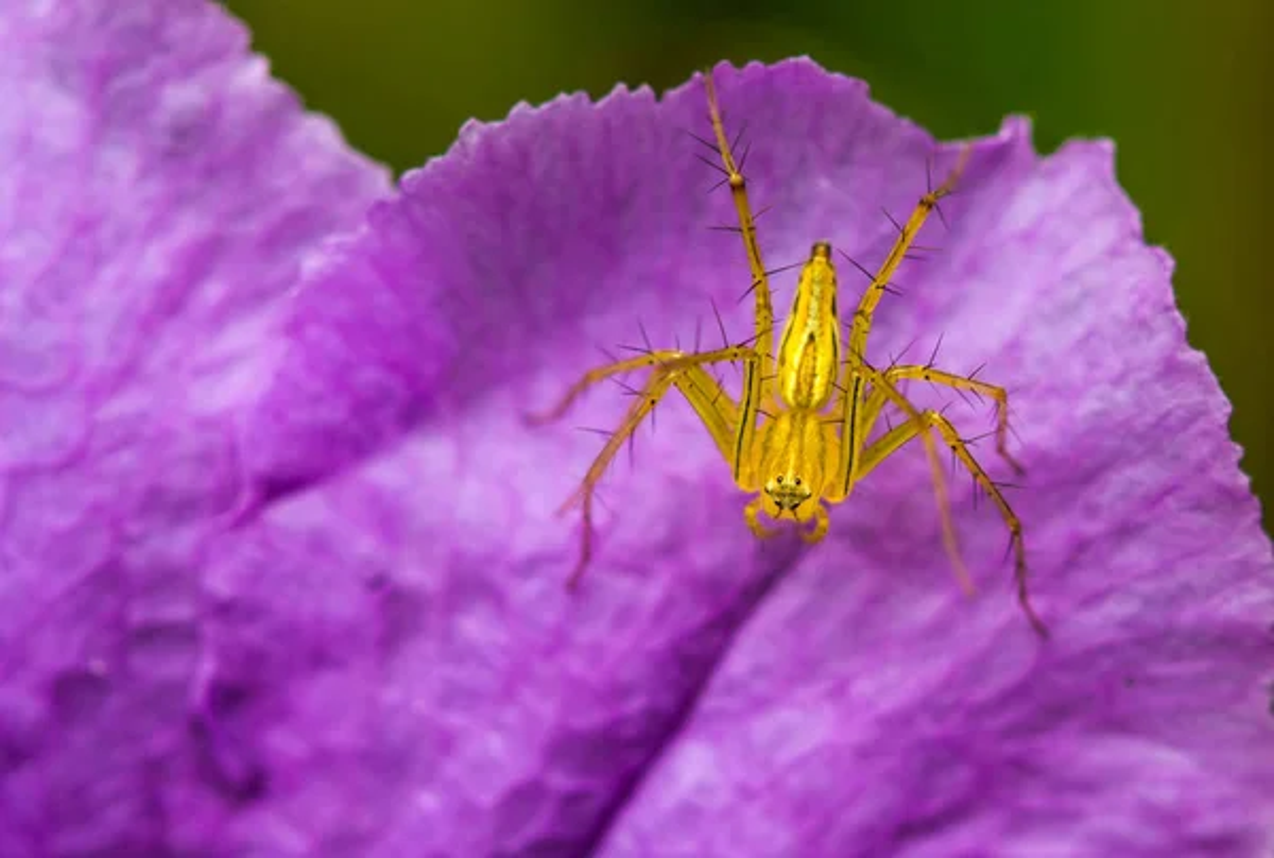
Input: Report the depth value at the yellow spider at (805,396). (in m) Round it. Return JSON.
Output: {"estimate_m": 0.09}
